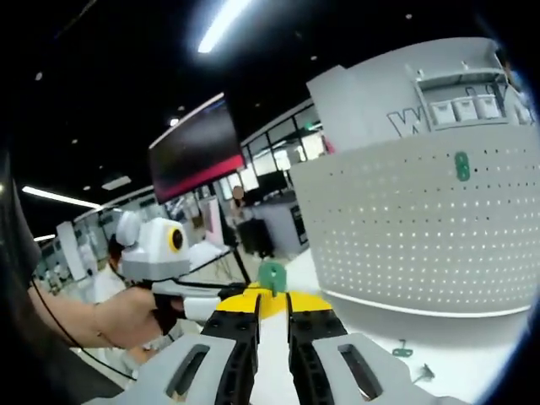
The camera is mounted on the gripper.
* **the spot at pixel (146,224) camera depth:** 6 in
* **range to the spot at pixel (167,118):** 94 in
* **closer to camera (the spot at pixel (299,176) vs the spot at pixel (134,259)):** The spot at pixel (134,259)
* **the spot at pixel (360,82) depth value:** 79 in
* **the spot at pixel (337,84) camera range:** 88 in
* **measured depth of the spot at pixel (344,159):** 12 in
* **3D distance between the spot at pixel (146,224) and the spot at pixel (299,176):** 13 in
